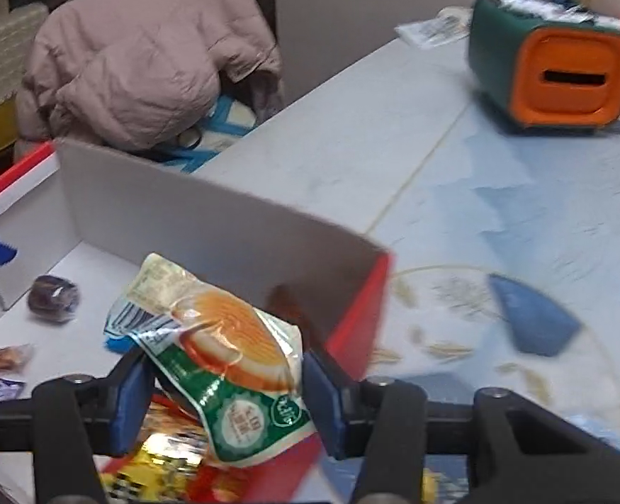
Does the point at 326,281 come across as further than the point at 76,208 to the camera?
No

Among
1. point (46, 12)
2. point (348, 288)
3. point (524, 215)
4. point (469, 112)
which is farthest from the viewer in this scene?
point (46, 12)

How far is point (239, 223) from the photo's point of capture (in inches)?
13.27

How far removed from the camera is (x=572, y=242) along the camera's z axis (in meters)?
0.460

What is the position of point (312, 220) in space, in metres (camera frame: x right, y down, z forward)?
(0.001, -0.018, 0.307)

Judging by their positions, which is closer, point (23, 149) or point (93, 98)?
point (93, 98)

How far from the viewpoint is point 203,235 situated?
0.359m

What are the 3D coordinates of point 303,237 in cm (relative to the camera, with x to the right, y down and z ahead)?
(-0.4, -0.8, 31.7)

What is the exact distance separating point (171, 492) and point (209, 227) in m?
0.180

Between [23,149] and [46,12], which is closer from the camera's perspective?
[23,149]

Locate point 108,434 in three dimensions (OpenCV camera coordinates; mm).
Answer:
(-38, 36, 93)

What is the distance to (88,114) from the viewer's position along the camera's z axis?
924mm

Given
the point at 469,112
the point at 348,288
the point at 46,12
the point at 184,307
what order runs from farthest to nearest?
the point at 46,12 → the point at 469,112 → the point at 348,288 → the point at 184,307

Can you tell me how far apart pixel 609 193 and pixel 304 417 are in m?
0.527

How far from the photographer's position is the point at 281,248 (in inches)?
13.05

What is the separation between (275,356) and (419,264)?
322 mm

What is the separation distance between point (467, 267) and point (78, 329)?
1.045ft

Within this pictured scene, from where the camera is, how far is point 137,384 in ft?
0.370

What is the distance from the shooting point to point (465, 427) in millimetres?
92

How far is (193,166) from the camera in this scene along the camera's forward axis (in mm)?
1021

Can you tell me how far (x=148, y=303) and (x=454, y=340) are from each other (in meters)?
0.292

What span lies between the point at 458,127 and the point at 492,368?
0.334 m

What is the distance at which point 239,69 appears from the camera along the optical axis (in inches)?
41.57
